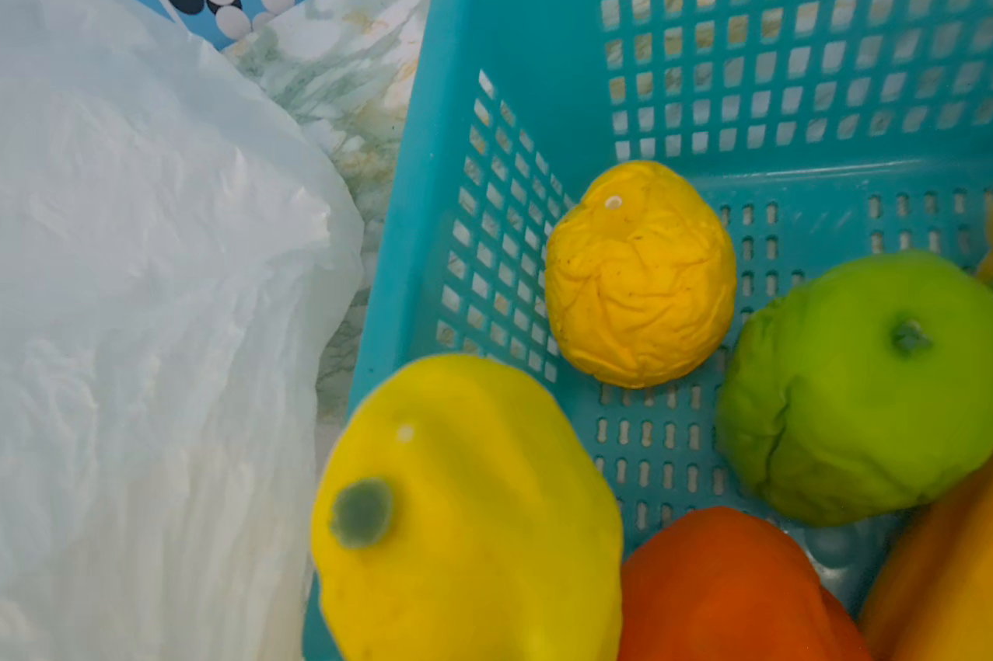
To pick up the yellow fruit @ (642, 274), how wide is it across? In centimeters, please. No need to be exact. Tell me briefly.
The yellow fruit @ (642, 274) has a width of 6 centimeters.

Guess how far the teal basket is from the lens. In centimeters, please. No need to be exact. Tell me briefly.
The teal basket is at a depth of 19 centimeters.

What's the camera's distance to the yellow fruit @ (642, 274)? In centimeters, please. No need to be exact. Tell me briefly.
Measured from the camera, the yellow fruit @ (642, 274) is 16 centimeters away.

